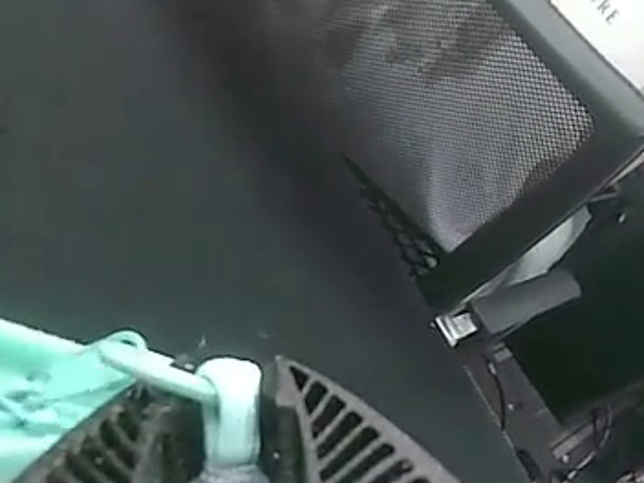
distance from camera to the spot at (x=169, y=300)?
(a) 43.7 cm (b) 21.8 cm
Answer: (a)
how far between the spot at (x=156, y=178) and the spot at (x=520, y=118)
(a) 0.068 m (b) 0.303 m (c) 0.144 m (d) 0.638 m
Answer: (b)
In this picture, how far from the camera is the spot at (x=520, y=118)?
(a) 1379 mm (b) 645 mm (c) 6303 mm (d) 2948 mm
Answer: (b)
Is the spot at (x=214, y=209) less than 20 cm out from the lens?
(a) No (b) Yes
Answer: (a)
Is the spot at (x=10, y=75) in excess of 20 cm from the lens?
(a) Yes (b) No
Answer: (a)
